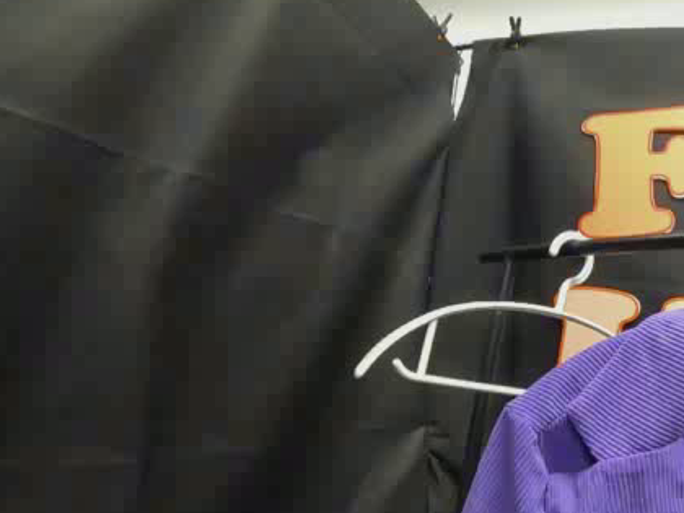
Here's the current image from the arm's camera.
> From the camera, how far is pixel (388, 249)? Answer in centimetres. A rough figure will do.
About 104 cm
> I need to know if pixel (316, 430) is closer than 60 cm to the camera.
No
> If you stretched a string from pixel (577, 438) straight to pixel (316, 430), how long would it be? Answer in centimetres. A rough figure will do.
About 61 cm
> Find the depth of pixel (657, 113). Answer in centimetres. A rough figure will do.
About 88 cm
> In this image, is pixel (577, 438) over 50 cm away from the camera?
No
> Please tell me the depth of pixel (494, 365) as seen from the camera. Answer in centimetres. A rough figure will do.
About 95 cm
